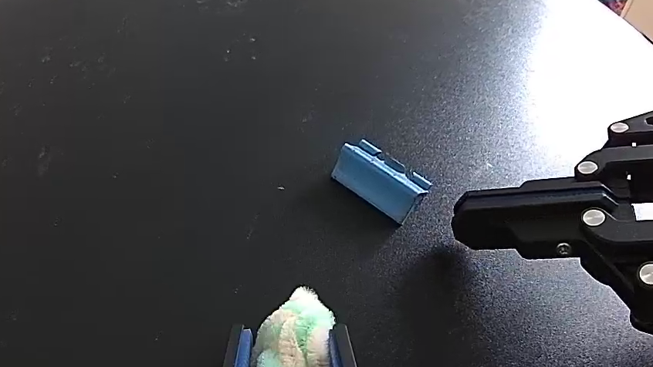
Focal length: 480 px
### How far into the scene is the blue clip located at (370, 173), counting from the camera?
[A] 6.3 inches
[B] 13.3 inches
[A] 6.3 inches

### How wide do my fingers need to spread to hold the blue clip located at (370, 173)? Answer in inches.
0.7 inches

